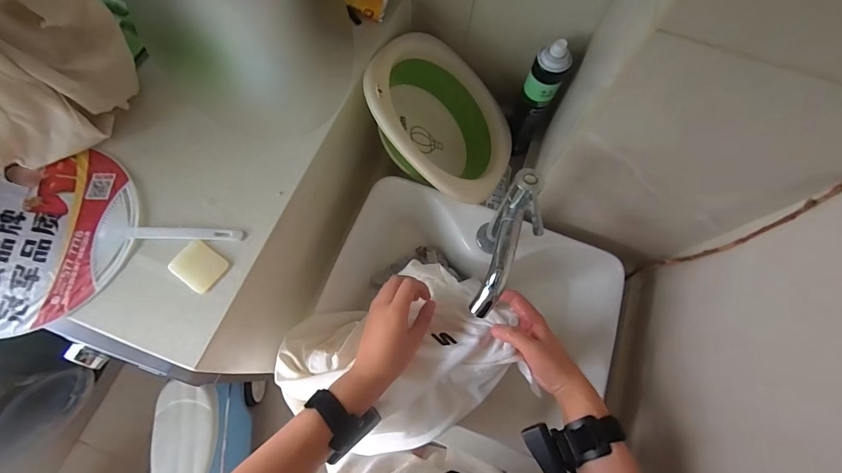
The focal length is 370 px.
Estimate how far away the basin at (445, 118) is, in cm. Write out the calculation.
Edge pixels: (373, 56), (500, 181)
True span ≈ 29.0 cm
Apparent span = √((500 − 373)² + (181 − 56)²) = 178 px
Distance = focal length × true span ÷ apparent span = 370 × 29.0 ÷ 178 = 60.3 cm
